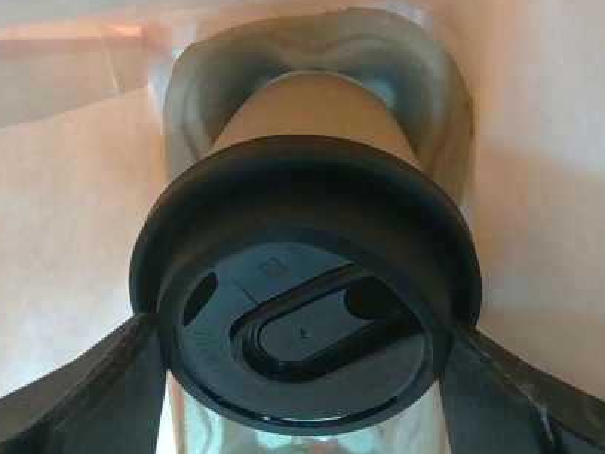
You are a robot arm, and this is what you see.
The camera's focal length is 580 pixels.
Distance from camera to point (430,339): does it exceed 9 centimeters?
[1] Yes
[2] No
1
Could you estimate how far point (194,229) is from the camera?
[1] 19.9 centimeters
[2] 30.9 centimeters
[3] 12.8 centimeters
3
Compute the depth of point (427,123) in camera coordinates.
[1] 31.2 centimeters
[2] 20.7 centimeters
2
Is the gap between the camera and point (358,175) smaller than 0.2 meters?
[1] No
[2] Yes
2
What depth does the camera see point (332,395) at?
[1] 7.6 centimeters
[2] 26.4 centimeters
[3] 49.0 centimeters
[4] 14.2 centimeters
4
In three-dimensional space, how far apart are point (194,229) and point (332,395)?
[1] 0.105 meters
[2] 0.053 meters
2
